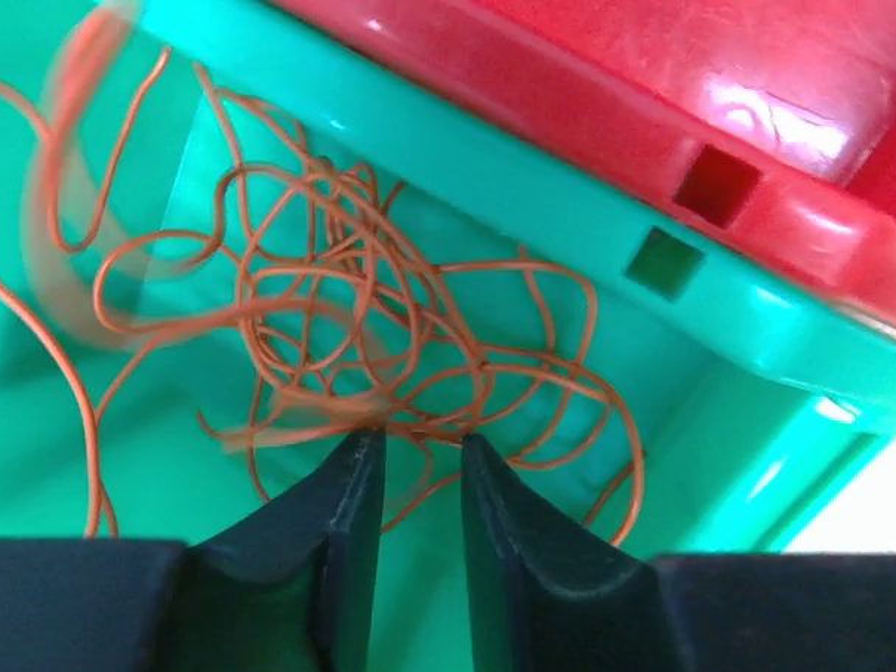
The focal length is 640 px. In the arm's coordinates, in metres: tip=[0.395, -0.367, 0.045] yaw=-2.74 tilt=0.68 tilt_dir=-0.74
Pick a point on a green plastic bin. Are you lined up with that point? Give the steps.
Green plastic bin: at (747, 341)
Where the gripper would land if it went straight down: (437, 424)
Error right in the picture ~ 0.058 m
Error up in the picture ~ 0.041 m
Picture right, in the arm's axes = (cos(yaw), sin(yaw)) = (cos(-2.74), sin(-2.74)) = (-0.920, -0.391)
Picture up, in the arm's axes = (-sin(yaw), cos(yaw)) = (0.391, -0.920)
Move = error right * picture right + error up * picture up = 0.058 * (-0.920, -0.391) + 0.041 * (0.391, -0.920) = (-0.037, -0.060) m
New position = tip + move = (0.395, -0.367) + (-0.037, -0.060) = (0.358, -0.427) m
Distance to move = sqrt((-0.037)**2 + (-0.060)**2) = 0.070 m
Lined up (within 0.02 m)? 0.070 >= 0.02, so no
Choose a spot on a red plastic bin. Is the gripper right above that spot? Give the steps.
Red plastic bin: at (821, 126)
Where the gripper would land if it went straight down: (437, 424)
Error right in the picture ~ 0.075 m
Error up in the picture ~ 0.070 m
Picture right, in the arm's axes = (cos(yaw), sin(yaw)) = (cos(-2.74), sin(-2.74)) = (-0.920, -0.391)
Picture up, in the arm's axes = (-sin(yaw), cos(yaw)) = (0.391, -0.920)
Move = error right * picture right + error up * picture up = 0.075 * (-0.920, -0.391) + 0.070 * (0.391, -0.920) = (-0.042, -0.094) m
New position = tip + move = (0.395, -0.367) + (-0.042, -0.094) = (0.353, -0.461) m
Distance to move = sqrt((-0.042)**2 + (-0.094)**2) = 0.103 m
Lined up (within 0.02 m)? 0.103 >= 0.02, so no
